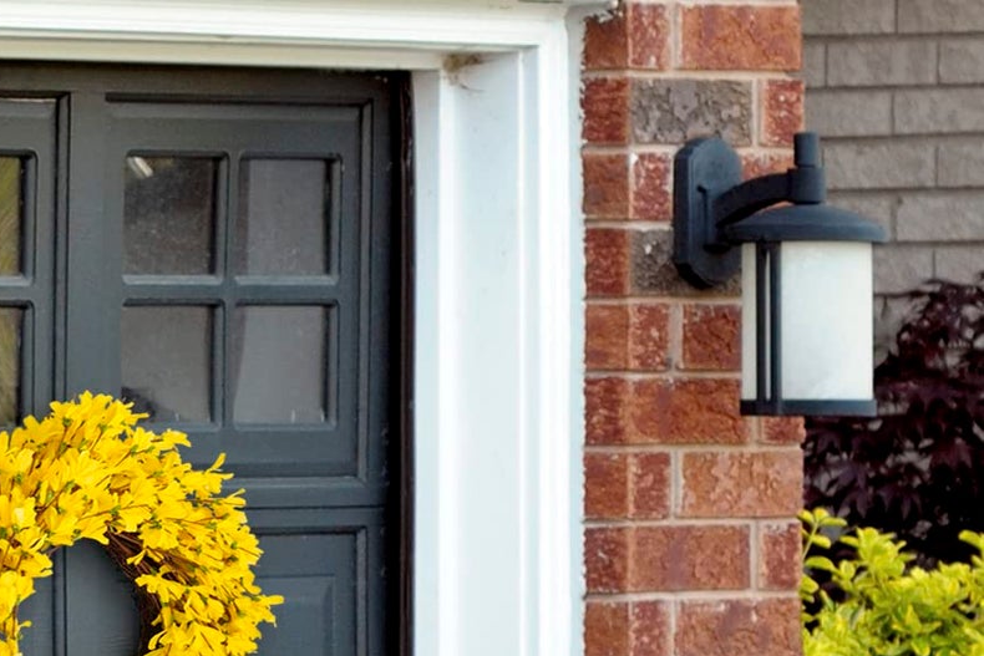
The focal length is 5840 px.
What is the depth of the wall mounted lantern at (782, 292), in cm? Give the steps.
Edge pixels: (800, 132), (800, 416)
True size ≈ 38.6 cm
Apparent size = 416 − 132 = 284 px
Distance from the camera = focal length × true size / apparent size = 5840 × 38.6 / 284 = 793.7 cm
